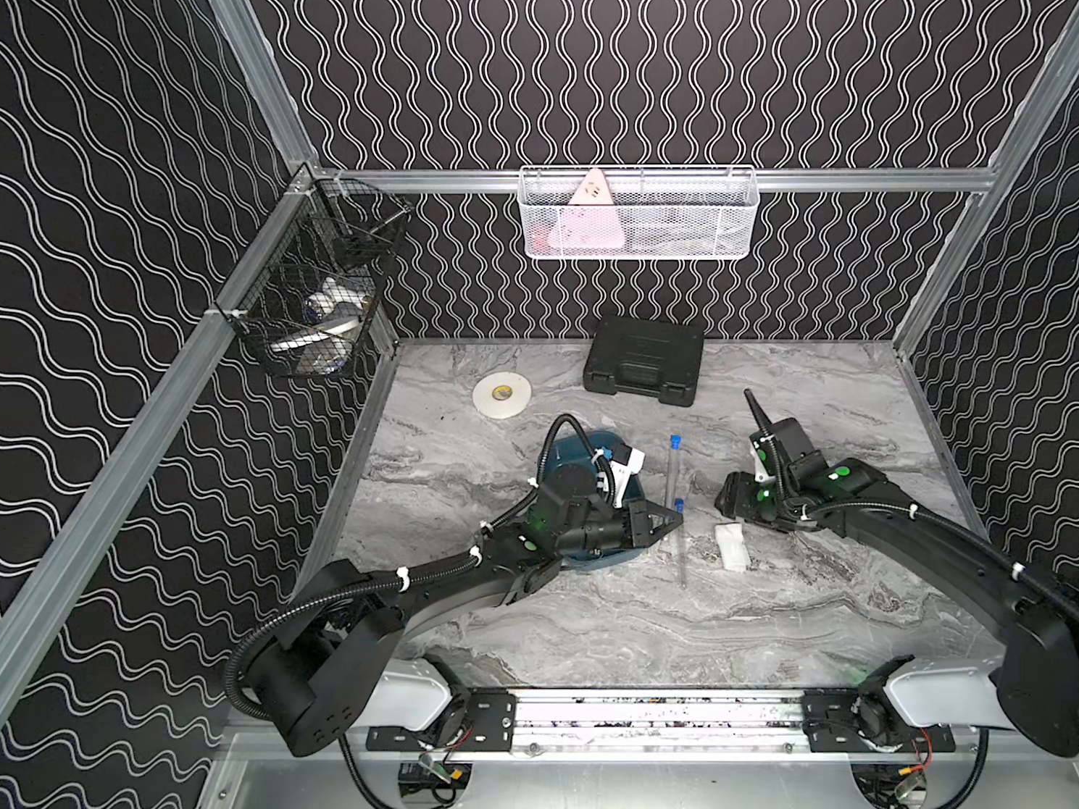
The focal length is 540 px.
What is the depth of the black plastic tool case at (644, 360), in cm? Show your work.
Physical size ≈ 23.7 cm
Edge pixels: (588, 351), (699, 368)
Size in pixels = sqrt((699 - 588)^2 + (368 - 351)^2) = 112 px
Distance from the camera = focal length * physical size / size in pixels = 540 * 23.7 / 112 = 114.3 cm
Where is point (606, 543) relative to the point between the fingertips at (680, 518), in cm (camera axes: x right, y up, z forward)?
-10.6, -1.7, -6.9
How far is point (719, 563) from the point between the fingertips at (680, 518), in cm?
17.4
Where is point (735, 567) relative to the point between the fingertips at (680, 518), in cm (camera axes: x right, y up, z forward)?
10.4, -10.7, 11.8
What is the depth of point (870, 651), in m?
0.83
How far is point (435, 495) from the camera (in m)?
0.99
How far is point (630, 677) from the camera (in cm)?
80.1
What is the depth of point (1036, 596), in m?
0.44
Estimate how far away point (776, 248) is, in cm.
108.9
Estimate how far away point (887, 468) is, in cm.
102.7
